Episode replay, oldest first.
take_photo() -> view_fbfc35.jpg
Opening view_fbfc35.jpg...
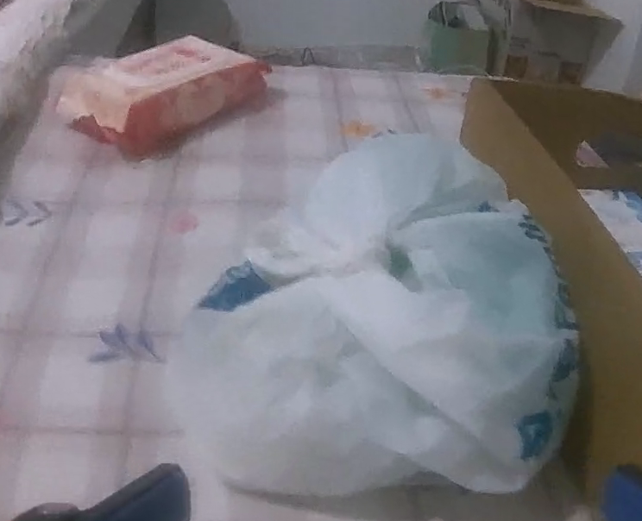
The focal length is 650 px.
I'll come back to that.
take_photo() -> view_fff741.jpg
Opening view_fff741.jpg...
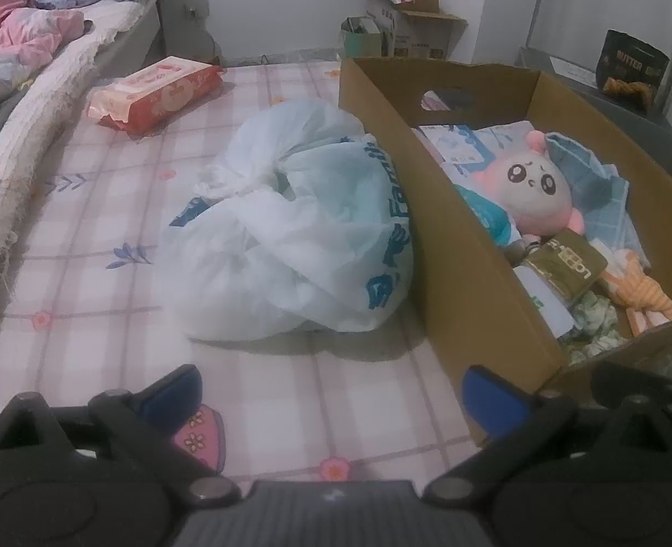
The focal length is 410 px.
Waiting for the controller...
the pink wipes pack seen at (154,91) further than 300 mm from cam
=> yes
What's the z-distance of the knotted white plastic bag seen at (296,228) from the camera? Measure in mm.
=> about 241 mm
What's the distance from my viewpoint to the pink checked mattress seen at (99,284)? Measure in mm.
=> about 324 mm
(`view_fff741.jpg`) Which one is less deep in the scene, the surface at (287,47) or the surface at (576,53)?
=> the surface at (576,53)
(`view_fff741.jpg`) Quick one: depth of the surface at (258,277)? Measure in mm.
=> about 259 mm
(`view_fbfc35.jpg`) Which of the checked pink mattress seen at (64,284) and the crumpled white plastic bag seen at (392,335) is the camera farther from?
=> the checked pink mattress
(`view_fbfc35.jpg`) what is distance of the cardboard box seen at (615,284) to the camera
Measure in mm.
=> about 276 mm
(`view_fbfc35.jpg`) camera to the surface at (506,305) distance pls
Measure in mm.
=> about 270 mm
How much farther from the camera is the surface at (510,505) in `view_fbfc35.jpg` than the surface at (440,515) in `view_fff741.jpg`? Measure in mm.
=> 245 mm
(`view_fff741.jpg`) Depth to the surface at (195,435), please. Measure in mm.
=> about 249 mm
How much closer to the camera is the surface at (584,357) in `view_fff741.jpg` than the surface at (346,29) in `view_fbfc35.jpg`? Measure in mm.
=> 1743 mm
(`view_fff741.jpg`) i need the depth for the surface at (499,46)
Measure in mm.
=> about 1453 mm
